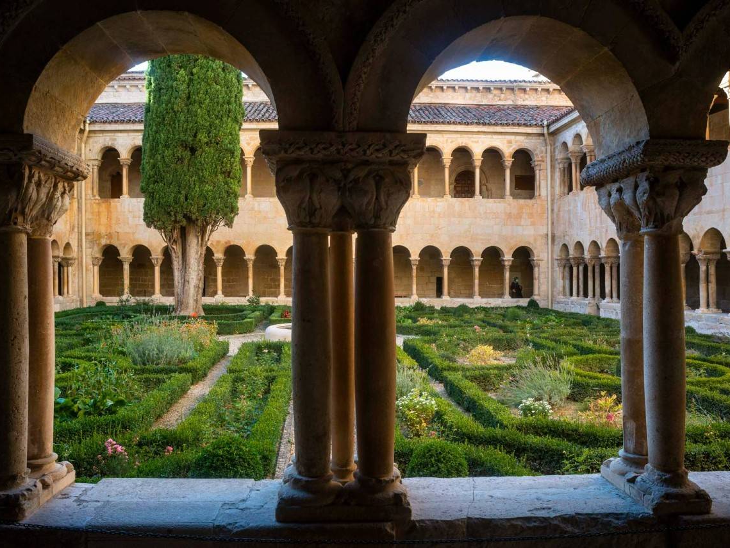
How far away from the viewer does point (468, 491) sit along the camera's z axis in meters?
3.72

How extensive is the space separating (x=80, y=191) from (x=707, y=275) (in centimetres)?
2077

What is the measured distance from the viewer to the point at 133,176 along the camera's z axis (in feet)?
81.9

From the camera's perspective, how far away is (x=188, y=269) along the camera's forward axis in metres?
18.0

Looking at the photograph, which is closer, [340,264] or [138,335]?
[340,264]

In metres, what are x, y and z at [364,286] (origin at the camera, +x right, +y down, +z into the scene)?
(0.00, 0.07, 3.41)

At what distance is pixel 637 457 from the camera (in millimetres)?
3904

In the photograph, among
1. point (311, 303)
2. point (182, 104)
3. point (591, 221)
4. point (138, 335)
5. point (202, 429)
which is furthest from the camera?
point (591, 221)

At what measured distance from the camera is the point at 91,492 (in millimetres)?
3685

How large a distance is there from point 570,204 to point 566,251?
1.85m

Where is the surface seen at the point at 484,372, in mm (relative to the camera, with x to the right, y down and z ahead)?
(1861, 1529, 9190)

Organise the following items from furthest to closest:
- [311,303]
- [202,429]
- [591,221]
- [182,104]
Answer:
1. [591,221]
2. [182,104]
3. [202,429]
4. [311,303]

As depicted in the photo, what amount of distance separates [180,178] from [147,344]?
8.16m

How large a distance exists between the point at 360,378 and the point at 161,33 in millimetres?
2442

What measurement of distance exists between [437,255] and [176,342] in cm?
1660

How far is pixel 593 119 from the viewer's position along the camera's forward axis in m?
4.19

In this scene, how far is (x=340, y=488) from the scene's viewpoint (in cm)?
334

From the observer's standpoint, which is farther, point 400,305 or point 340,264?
point 400,305

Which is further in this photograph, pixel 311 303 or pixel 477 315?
pixel 477 315

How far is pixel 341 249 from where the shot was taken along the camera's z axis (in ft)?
12.2

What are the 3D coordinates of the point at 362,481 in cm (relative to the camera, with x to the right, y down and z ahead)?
(-1, 118, 336)

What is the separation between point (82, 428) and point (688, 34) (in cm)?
623

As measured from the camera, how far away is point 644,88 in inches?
142
